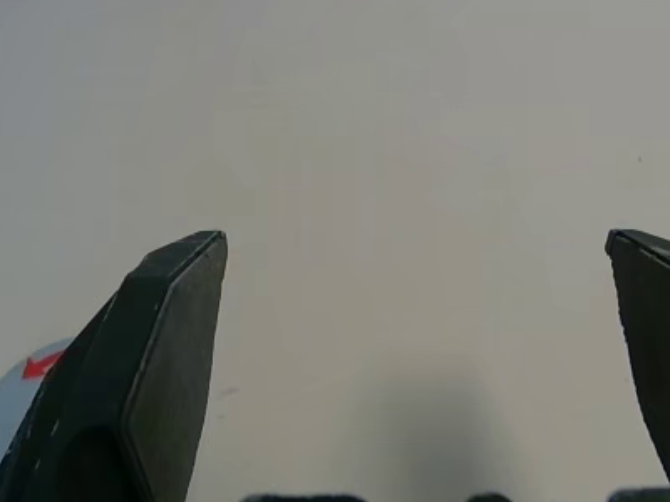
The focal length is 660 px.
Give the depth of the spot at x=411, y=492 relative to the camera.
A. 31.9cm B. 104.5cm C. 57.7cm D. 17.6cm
D

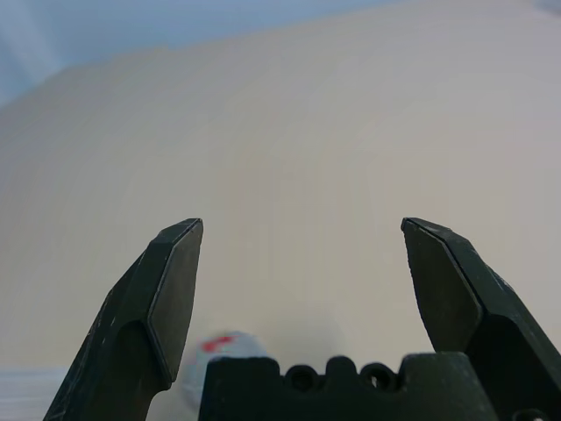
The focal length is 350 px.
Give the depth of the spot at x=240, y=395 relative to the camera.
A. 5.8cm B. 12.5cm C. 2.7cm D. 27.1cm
A

